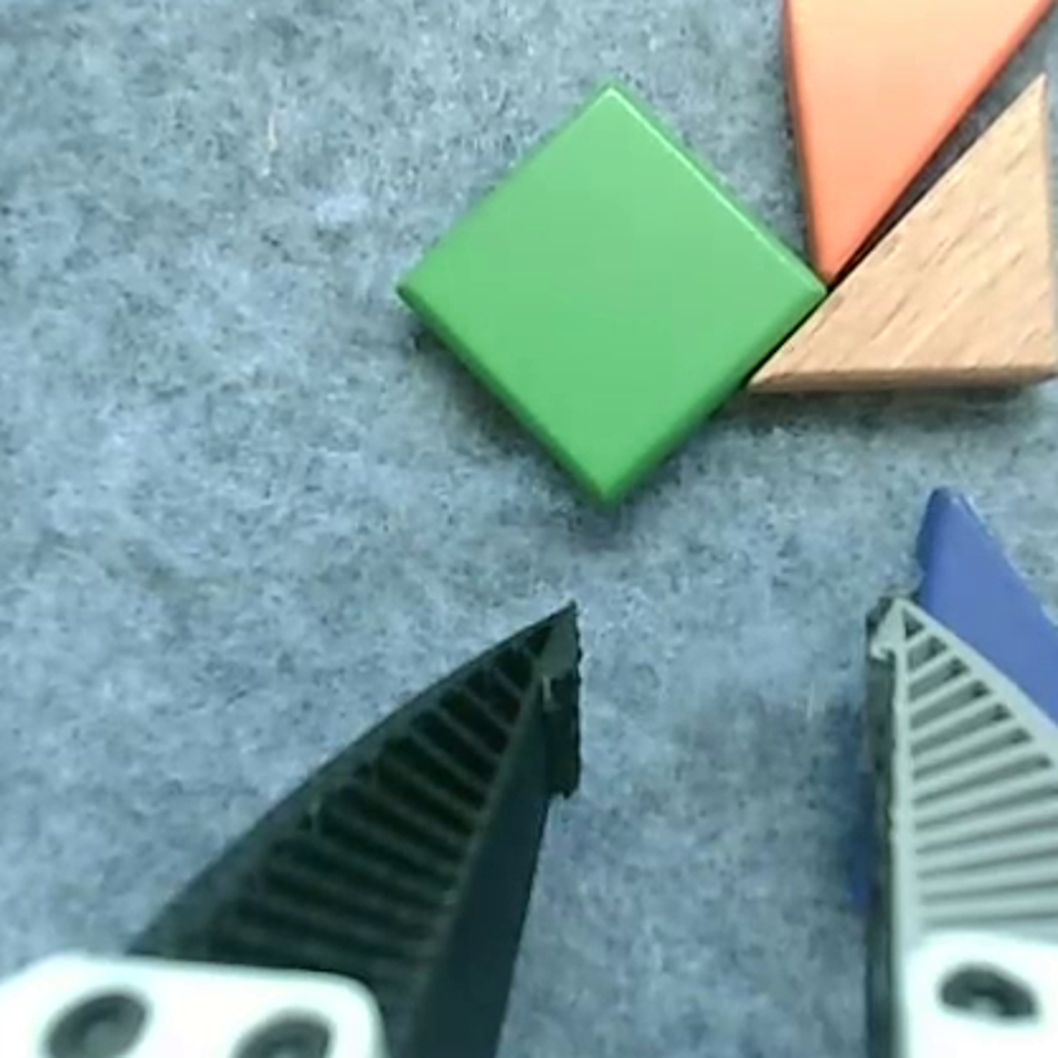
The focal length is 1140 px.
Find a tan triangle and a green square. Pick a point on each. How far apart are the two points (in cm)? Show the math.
Tan triangle: pixel (950, 303), depth ≈ 12.7 cm
Green square: pixel (607, 290), depth ≈ 12.8 cm
Offset across the image ≈ 3.8 cm
Depth offset = 12.8 - 12.7 = 0.1 cm
Distance = √(offset across the image² + depth offset²) = √(3.8² + 0.1²) = 3.8 cm
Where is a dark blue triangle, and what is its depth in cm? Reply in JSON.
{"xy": [973, 589], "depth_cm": 12.4}
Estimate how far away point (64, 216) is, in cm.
14.1
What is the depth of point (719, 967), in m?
0.130
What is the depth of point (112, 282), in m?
0.140
